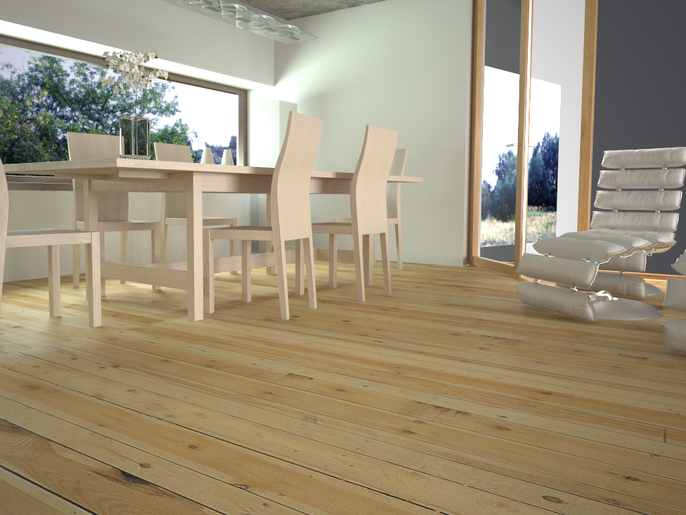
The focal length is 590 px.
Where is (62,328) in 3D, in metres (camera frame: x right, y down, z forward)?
(-1.27, 0.40, 2.70)

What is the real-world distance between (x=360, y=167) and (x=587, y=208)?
2.33 metres

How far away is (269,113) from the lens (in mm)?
5884

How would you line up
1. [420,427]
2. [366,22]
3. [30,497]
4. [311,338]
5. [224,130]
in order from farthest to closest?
[224,130], [366,22], [311,338], [420,427], [30,497]

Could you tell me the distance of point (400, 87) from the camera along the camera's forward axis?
5.53m

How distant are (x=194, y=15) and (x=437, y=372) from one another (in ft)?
14.8

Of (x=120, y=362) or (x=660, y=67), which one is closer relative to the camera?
(x=120, y=362)

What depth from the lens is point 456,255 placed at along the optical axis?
5.31 m

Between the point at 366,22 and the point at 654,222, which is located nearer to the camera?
the point at 654,222

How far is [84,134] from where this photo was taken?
3936 millimetres

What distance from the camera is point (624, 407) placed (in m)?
1.73

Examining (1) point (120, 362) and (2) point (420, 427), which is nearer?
(2) point (420, 427)

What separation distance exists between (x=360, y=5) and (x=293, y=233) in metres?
3.51

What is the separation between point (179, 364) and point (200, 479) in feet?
3.01

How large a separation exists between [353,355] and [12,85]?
148 inches

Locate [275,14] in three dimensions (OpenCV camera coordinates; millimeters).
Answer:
(-682, -2281, 6019)

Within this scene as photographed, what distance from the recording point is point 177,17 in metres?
5.25

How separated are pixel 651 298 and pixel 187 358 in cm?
286

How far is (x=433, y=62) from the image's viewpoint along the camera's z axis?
17.5 ft

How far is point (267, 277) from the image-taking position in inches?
176

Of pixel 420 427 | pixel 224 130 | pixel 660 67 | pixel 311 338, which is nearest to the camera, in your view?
pixel 420 427

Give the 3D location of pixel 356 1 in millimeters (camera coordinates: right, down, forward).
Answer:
(129, -2245, 5592)

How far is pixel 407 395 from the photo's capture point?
1824mm
